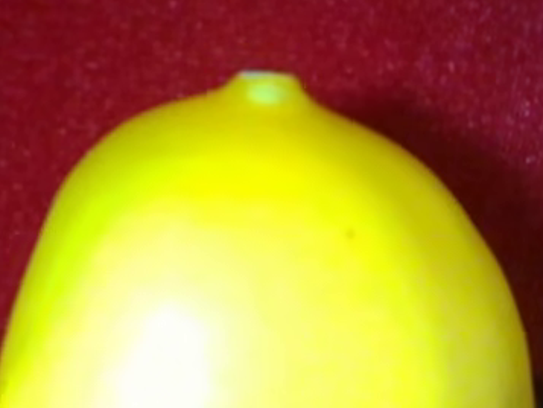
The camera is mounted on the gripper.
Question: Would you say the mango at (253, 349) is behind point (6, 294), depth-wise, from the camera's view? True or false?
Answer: false

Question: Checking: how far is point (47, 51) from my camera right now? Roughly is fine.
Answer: about 12 cm

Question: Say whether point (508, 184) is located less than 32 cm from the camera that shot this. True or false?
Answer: true

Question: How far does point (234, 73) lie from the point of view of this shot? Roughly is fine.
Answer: about 13 cm

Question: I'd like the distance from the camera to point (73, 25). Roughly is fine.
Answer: about 12 cm

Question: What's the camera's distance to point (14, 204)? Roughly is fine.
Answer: about 13 cm

